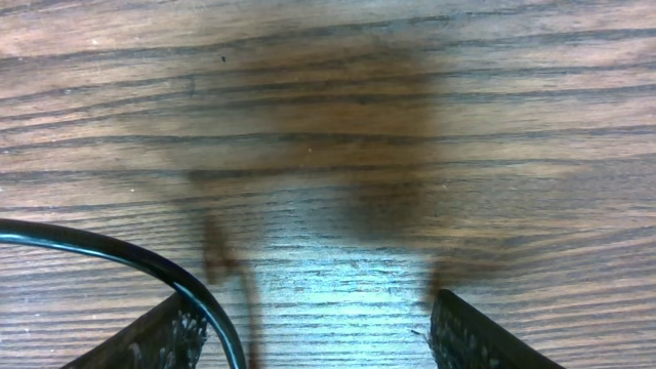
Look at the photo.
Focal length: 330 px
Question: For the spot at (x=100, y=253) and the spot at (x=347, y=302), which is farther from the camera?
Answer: The spot at (x=347, y=302).

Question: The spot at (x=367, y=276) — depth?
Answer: 101 mm.

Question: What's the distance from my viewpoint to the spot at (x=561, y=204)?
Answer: 89 mm.

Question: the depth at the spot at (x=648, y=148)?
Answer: 83 mm.

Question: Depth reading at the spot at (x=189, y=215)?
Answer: 97 mm.

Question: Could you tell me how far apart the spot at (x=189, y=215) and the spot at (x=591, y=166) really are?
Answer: 110 mm.

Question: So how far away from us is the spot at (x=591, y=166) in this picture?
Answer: 85 mm.

